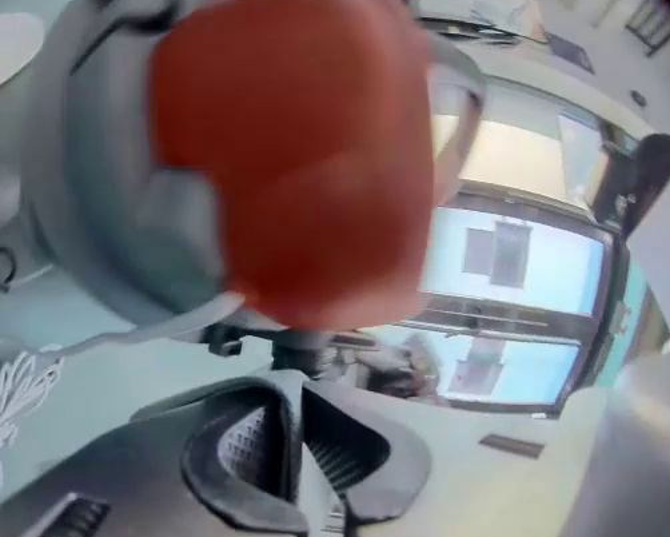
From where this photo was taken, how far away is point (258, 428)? That's 6.5 cm.
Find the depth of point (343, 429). It's roughly 6.7 cm from the lens.
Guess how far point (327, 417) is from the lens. I'd say 7.3 cm.
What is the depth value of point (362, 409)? Roughly 7.1 cm from the viewpoint.
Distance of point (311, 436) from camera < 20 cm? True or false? true
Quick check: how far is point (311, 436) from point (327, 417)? Looks like 2.1 cm.
